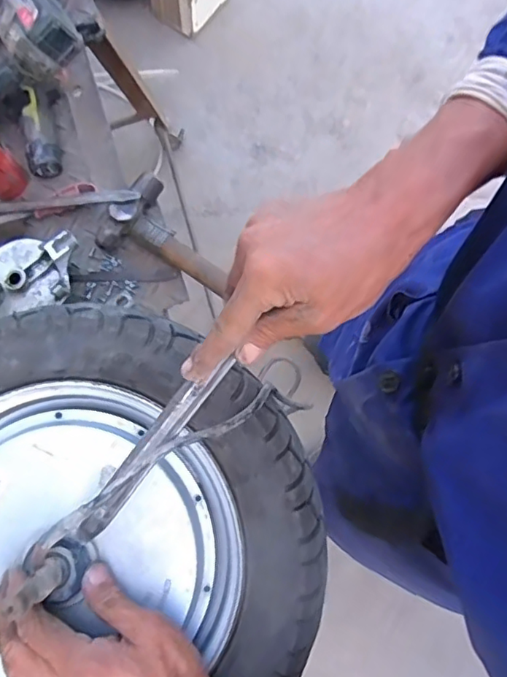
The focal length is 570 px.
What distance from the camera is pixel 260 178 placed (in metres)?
1.75

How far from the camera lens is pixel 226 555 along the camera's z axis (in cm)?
44.6

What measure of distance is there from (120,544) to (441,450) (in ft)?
0.80

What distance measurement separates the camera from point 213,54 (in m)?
1.72

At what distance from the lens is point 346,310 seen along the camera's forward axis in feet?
1.11

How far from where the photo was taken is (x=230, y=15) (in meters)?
1.87

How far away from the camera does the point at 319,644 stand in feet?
4.83

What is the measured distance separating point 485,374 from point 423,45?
1994 mm

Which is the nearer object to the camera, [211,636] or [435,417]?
[435,417]

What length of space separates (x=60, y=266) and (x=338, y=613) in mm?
1210

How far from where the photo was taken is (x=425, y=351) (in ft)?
1.39

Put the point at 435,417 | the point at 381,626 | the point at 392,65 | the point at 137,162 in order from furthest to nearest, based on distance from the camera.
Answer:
the point at 392,65
the point at 137,162
the point at 381,626
the point at 435,417

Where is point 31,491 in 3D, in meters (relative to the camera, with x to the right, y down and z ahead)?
(-0.171, 0.118, 0.431)

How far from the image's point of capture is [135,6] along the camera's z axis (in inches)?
70.65

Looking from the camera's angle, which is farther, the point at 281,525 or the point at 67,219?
the point at 67,219

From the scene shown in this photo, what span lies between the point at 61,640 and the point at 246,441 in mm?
183

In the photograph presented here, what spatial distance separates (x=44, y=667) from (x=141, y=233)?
55.9cm

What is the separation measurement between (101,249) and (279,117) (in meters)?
1.15

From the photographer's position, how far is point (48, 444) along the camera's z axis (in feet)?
1.44

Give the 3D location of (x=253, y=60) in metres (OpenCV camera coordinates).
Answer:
(-0.001, -0.859, 1.756)

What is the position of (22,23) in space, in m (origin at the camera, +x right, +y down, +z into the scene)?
(-0.306, -0.418, 0.740)

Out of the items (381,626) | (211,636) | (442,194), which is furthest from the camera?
(381,626)

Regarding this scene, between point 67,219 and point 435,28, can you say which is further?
point 435,28
